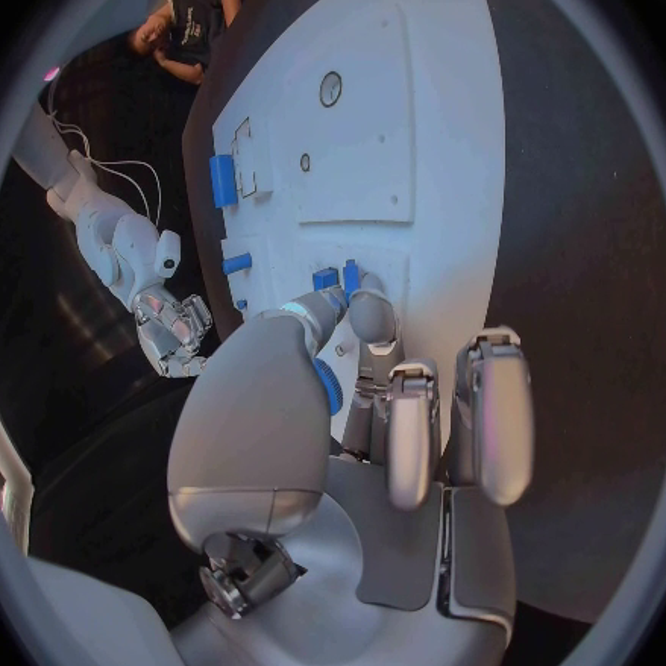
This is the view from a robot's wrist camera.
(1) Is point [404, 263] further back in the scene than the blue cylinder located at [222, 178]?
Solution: No.
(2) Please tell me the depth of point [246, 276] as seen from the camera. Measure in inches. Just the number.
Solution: 11.0
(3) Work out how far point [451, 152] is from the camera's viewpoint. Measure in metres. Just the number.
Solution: 0.083
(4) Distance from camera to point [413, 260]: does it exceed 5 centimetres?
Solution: Yes.
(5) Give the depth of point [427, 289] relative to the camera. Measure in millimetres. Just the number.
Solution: 123
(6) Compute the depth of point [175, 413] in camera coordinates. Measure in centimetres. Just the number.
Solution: 75.2
